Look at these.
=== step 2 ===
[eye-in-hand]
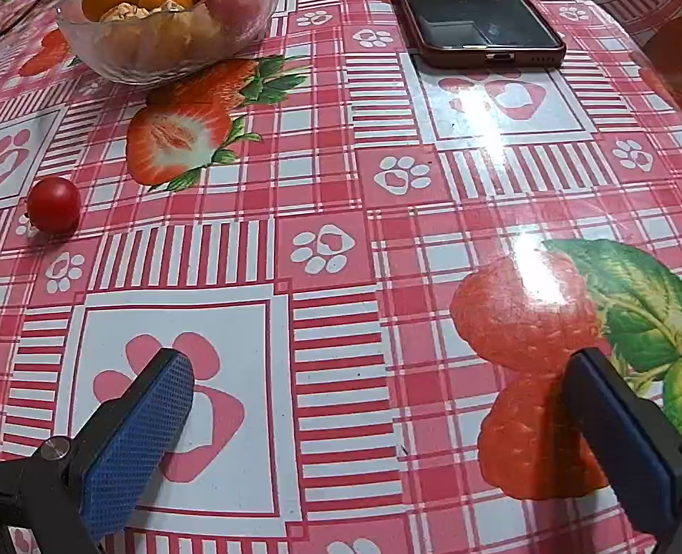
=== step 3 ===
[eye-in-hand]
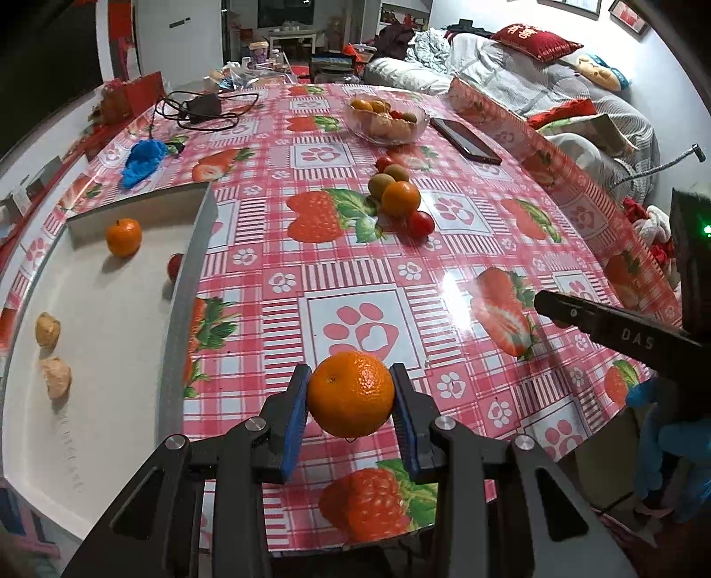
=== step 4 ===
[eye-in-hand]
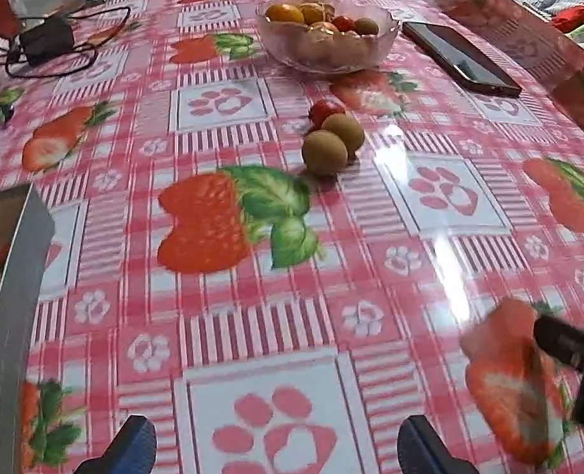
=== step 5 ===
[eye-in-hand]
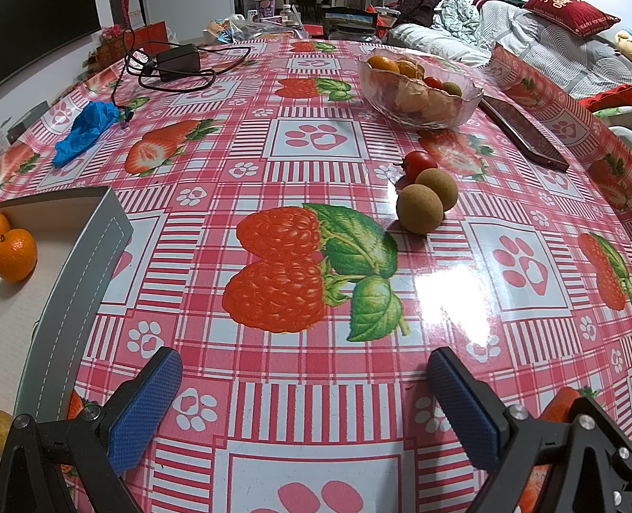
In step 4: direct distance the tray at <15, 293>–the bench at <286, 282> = 0.131 meters
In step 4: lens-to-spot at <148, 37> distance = 0.383 meters
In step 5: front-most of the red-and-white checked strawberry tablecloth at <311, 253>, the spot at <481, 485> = the spot at <481, 485>
